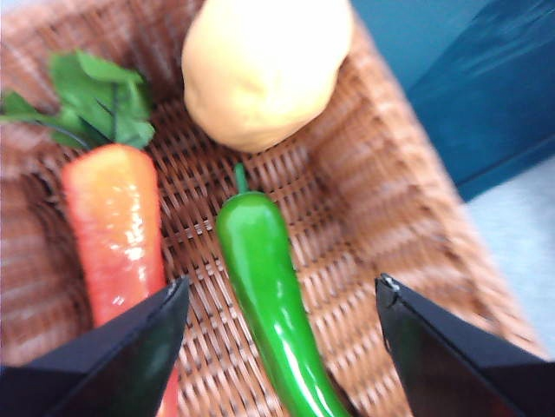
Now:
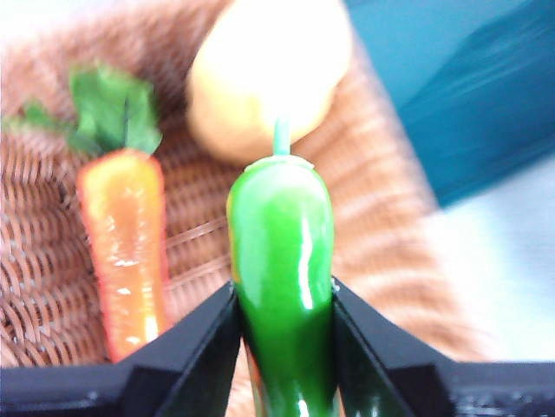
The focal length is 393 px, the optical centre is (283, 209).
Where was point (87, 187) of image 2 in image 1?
[73, 185]
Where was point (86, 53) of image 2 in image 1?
[66, 35]
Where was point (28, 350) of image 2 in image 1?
hidden
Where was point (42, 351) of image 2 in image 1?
hidden
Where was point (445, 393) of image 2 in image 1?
on the gripper
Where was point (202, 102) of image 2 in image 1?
[197, 87]
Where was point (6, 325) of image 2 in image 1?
out of view
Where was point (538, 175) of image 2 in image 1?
out of view
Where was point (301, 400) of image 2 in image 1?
out of view
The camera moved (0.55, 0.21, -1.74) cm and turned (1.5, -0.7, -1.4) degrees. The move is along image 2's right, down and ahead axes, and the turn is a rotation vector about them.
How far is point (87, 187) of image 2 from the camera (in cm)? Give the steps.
Same point in image 1: (73, 185)
Lens distortion: small
With the camera's turn undone = (73, 185) rotated by (-1.5, 0.7, 1.4) degrees = (80, 190)
Parallax in x = 80 − 87 = -7 px, too small to triangulate
Depth by eye ≈ 19.7 cm
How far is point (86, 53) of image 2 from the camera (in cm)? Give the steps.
Same point in image 1: (66, 35)
Lens distortion: small
With the camera's turn undone = (66, 35) rotated by (-1.5, 0.7, 1.4) degrees = (79, 43)
Parallax in y = 43 − 53 = -10 px
Pixels from centre = 43 − 209 = -166 px
Depth = (focal length × move down − pixels from centre × move ahead) ÷ parallax = (393 × 0.21 − (-166) × (-1.74)) ÷ (-10) = (82.53 − 288.84) ÷ (-10) = -206.31 ÷ (-10) = 20.6 cm
